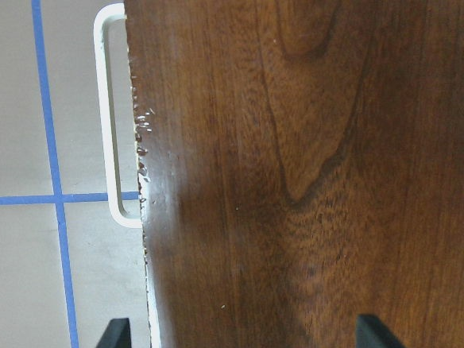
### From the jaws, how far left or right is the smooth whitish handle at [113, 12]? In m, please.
The lateral move that lines the hand up with the smooth whitish handle at [113, 12] is 0.083 m left.

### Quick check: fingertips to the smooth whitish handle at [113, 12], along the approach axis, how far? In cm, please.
The gripper's remaining advance to be level with the smooth whitish handle at [113, 12] is 12.1 cm.

